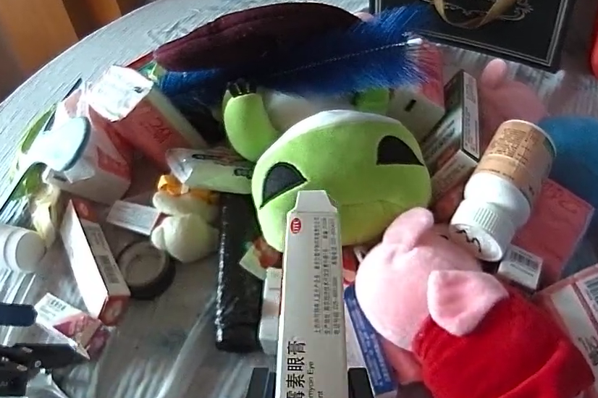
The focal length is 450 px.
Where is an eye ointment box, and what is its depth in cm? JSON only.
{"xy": [312, 341], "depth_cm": 11.5}
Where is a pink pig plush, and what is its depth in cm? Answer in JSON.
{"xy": [501, 370], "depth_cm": 23.2}
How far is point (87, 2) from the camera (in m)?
0.769
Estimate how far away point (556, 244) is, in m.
0.302
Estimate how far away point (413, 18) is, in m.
0.286
